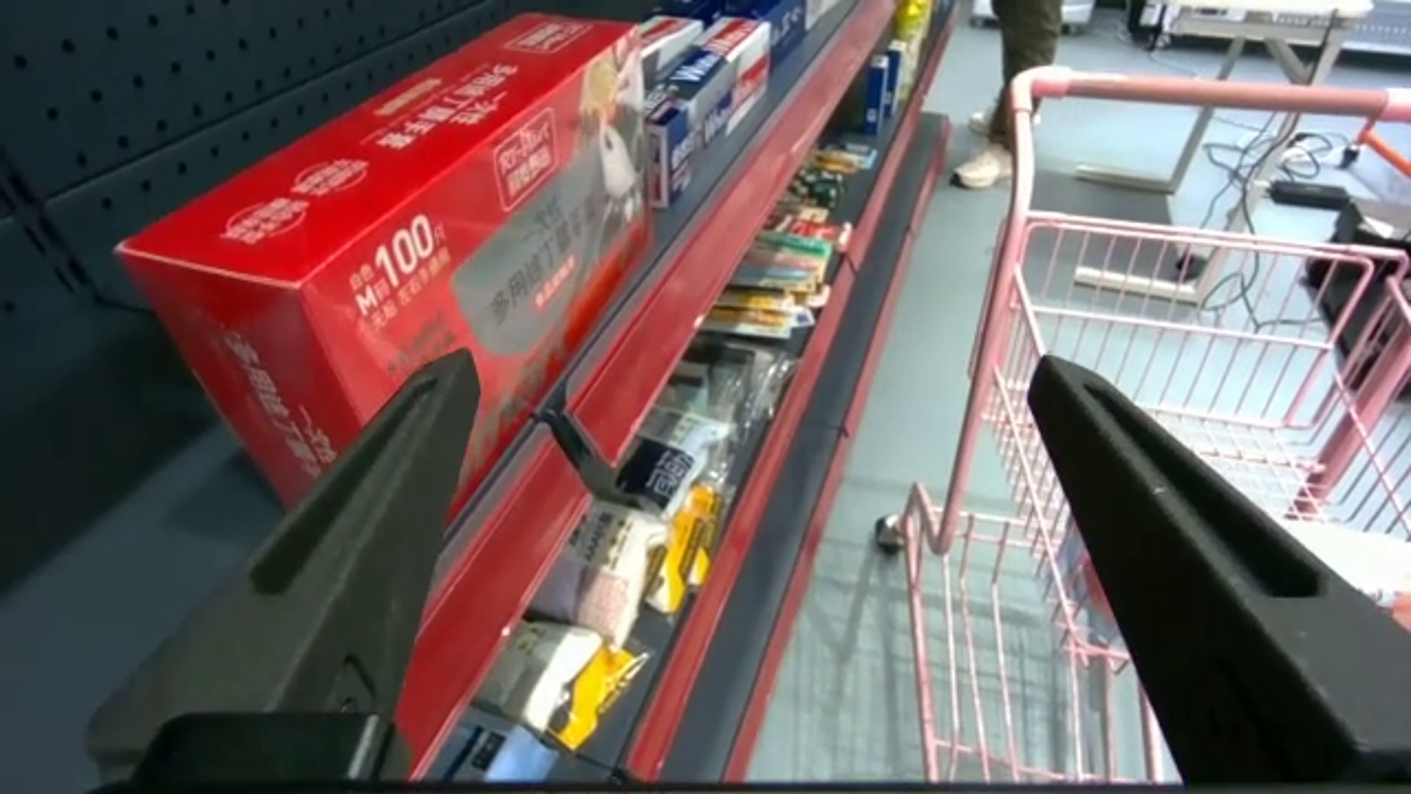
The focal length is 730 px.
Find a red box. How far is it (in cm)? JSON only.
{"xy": [397, 243], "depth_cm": 21.8}
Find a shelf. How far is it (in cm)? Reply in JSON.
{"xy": [660, 309], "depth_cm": 39.0}
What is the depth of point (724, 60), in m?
0.502
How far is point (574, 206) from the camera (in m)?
0.311
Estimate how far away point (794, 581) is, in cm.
115.8
